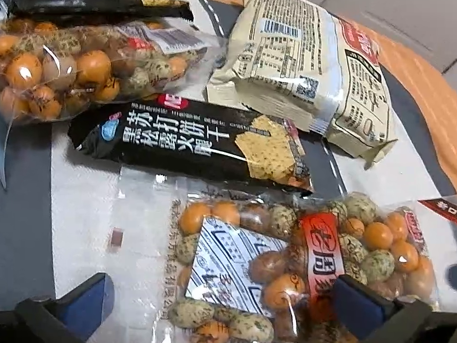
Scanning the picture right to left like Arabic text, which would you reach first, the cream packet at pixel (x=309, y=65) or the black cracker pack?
the cream packet

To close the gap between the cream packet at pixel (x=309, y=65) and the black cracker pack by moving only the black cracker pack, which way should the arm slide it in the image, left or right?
right

